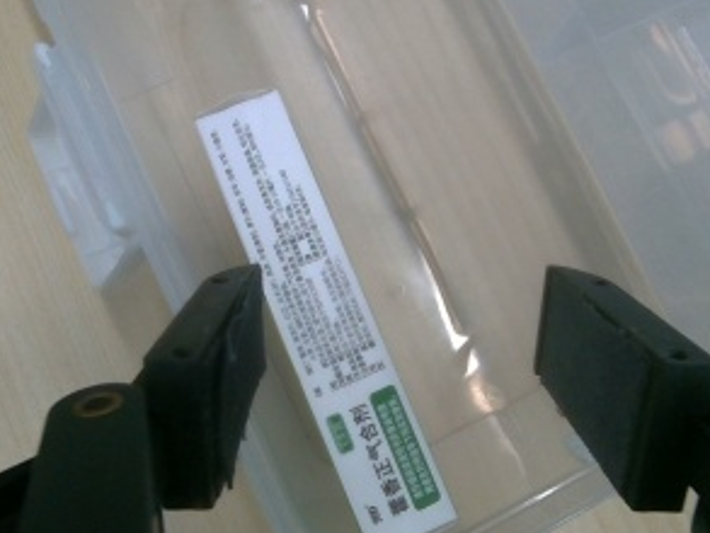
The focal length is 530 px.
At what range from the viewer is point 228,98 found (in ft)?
0.851

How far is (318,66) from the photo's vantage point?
26.5 cm

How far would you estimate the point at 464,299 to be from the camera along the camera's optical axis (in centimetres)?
25.8

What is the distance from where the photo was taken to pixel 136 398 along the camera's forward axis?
66 millimetres

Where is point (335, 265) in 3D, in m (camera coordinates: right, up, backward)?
(-0.006, 0.000, -0.158)

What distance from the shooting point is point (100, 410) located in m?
0.066

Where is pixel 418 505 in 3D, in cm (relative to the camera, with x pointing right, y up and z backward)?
(1.8, -7.0, -15.4)

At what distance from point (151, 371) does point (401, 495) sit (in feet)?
0.352

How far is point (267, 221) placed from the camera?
15.7cm

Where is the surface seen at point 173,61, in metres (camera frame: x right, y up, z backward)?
(-0.090, 0.102, -0.260)

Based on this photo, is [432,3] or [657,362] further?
[432,3]

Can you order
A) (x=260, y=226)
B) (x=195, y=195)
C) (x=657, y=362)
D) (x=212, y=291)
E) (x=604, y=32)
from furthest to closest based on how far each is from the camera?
(x=604, y=32) > (x=195, y=195) > (x=260, y=226) > (x=212, y=291) > (x=657, y=362)

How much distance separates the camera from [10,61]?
0.833ft

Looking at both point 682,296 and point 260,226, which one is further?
point 682,296

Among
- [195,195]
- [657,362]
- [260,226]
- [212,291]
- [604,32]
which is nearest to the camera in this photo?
[657,362]

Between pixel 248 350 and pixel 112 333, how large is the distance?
0.182 meters

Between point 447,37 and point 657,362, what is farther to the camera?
point 447,37

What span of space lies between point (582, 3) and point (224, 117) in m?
0.221

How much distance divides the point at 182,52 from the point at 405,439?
21.5 centimetres

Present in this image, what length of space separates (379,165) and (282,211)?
0.375 ft

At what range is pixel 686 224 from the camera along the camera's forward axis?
0.886ft

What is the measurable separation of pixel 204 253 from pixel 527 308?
159 mm

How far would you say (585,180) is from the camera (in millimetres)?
268
